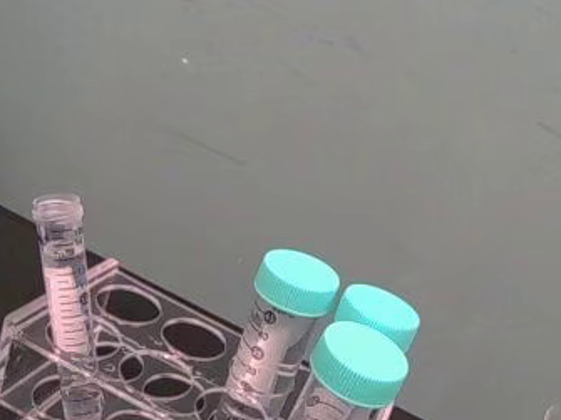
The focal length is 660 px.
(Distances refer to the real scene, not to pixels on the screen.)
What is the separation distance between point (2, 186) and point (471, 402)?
0.683 m

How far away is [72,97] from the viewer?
84.4 cm

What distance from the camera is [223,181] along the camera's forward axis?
80.7 cm

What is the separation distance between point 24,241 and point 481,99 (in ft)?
1.523

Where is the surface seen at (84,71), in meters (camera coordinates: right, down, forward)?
(-0.237, -0.168, 0.828)

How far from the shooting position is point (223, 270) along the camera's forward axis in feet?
2.767

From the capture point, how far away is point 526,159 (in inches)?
26.78

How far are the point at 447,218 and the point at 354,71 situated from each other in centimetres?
19.0

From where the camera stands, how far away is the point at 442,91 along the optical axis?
0.692 m

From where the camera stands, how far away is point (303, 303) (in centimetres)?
25.9

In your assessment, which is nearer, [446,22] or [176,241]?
[446,22]

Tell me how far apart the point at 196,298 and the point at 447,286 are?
32.8 centimetres

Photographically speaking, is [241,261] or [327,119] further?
[241,261]

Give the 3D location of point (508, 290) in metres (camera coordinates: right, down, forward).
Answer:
(0.256, 0.090, 0.726)

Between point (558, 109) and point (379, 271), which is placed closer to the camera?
point (558, 109)

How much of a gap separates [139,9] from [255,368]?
60.6 cm

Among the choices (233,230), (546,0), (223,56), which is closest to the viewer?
(546,0)

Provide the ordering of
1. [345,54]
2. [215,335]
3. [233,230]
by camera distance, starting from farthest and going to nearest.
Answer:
[233,230], [345,54], [215,335]

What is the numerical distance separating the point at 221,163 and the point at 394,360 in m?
0.591

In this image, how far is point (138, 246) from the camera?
2.876 ft

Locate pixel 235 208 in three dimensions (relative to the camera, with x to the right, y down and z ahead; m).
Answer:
(-0.054, -0.001, 0.812)

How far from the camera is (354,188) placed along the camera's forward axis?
75.5cm

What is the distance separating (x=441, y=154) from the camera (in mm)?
710
